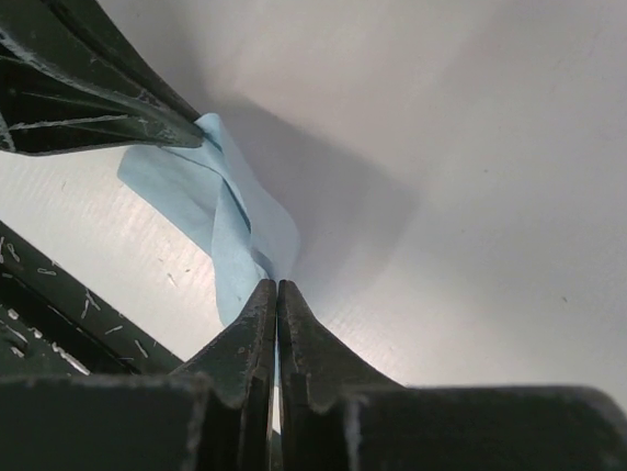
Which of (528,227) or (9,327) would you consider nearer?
(528,227)

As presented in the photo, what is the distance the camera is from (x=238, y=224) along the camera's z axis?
0.722 ft

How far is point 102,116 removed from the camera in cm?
18.4

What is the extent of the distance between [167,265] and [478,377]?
0.527 feet

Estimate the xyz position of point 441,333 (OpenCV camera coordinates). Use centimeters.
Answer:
(5.9, 4.5, 22.3)

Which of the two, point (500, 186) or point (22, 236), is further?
point (22, 236)

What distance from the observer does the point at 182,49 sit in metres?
0.220

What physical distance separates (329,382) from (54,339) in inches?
9.40

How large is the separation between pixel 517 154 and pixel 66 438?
21.0 centimetres

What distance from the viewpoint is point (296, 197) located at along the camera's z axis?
223mm

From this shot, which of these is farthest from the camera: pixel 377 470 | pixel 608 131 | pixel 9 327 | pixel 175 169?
pixel 9 327

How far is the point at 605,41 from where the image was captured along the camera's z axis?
195 mm

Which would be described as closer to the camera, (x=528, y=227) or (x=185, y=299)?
(x=528, y=227)

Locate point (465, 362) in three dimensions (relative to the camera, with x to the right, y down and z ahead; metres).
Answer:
(0.070, 0.059, 0.224)

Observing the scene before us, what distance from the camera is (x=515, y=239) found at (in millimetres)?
212

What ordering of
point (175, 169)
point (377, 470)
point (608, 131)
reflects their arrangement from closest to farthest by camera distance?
1. point (377, 470)
2. point (608, 131)
3. point (175, 169)

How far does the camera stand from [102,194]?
0.238 metres

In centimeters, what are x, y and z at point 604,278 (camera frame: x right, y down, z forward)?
(12.4, 1.8, 20.9)

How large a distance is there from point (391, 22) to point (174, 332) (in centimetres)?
18.2

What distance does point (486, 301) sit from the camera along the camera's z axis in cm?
21.8

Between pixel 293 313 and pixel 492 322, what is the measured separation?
13.9cm

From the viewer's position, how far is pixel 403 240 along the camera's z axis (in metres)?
0.219

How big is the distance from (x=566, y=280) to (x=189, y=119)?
0.180 metres
